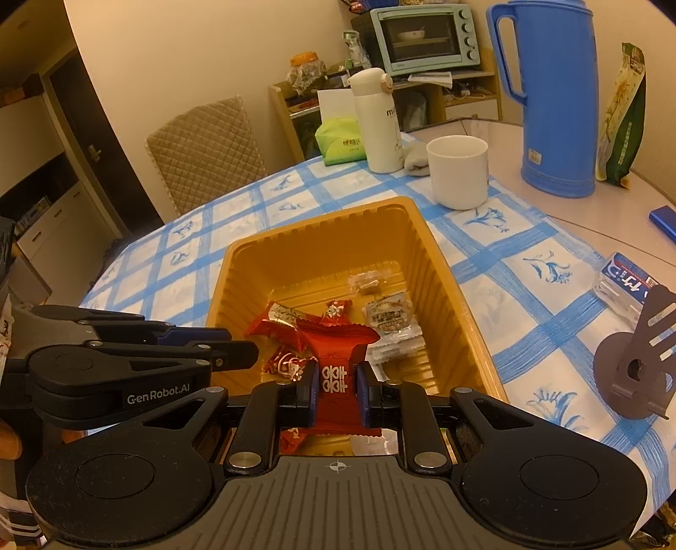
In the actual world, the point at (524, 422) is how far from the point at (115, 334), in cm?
About 20.8 centimetres apart.
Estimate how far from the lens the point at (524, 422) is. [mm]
Maybe 66 millimetres.
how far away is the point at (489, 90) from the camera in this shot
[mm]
It's 1036 millimetres away.
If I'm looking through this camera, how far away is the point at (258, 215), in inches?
The camera is 21.4 inches from the point at (258, 215).
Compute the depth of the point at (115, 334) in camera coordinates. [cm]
16.0 centimetres.
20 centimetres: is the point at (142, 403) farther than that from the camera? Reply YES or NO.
NO.
